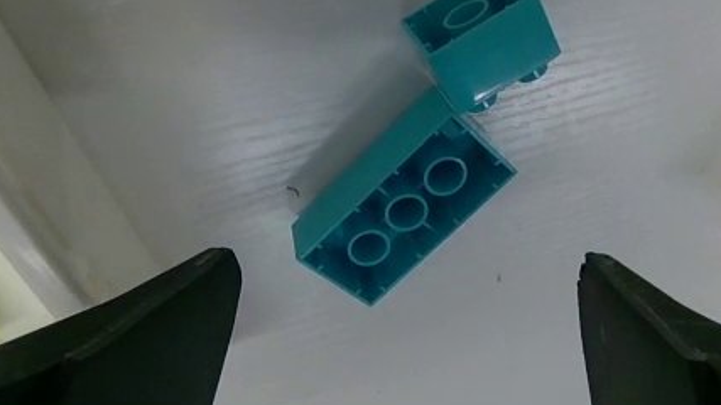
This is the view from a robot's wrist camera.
Q1. How far forward along the gripper's axis does the teal plastic brick at column 429, row 172 sit relative to the gripper's fingertips, in cm? Number only.
A1. 4.7

Q2. What's the lateral misalignment of the teal plastic brick at column 429, row 172 relative to the jaws, in cm?
A2. 0.7 to the right

